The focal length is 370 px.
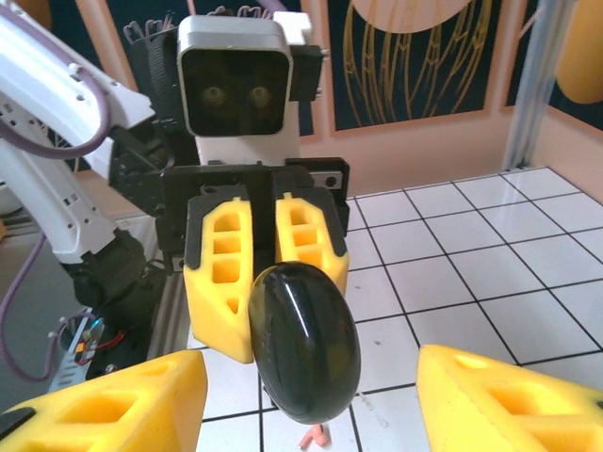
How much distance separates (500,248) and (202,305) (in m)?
0.572

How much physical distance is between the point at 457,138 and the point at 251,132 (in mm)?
731

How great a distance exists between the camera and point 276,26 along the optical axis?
0.142m

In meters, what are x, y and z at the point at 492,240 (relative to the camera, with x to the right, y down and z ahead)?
(0.309, 0.017, 0.598)

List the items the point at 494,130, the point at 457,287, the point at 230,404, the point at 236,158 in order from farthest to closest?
the point at 494,130, the point at 457,287, the point at 230,404, the point at 236,158

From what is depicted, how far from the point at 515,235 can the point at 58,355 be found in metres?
0.712

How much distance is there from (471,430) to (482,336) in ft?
1.489

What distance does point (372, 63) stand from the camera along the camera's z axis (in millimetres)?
681

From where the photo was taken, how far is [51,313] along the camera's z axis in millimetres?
584

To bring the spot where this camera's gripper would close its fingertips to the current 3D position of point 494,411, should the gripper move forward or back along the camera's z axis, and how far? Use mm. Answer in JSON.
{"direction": "back", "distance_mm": 33}

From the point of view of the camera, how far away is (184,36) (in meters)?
0.132

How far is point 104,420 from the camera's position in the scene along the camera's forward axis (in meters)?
0.072

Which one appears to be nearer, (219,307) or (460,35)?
(219,307)

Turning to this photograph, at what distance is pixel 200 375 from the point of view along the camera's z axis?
0.292 ft

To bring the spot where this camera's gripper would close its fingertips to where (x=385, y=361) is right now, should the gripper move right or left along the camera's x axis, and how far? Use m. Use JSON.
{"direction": "right", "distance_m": 0.100}

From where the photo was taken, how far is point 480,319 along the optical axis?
480 mm

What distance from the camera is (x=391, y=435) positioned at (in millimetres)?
381

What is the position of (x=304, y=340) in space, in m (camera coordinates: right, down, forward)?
(0.001, 0.030, 0.100)

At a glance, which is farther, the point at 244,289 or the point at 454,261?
the point at 454,261

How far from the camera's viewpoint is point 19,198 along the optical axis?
397 mm

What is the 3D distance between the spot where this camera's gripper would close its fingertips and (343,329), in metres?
0.015

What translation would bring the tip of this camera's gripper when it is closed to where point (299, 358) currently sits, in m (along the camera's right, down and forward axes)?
(-0.003, 0.000, 0.008)

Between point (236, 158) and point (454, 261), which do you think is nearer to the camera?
point (236, 158)

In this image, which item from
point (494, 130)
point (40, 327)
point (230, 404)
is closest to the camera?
point (230, 404)

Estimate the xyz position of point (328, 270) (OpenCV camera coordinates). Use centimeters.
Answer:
(1.0, 1.5, 14.1)

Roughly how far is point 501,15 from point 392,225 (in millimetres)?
422

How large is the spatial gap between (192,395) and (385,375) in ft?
1.295
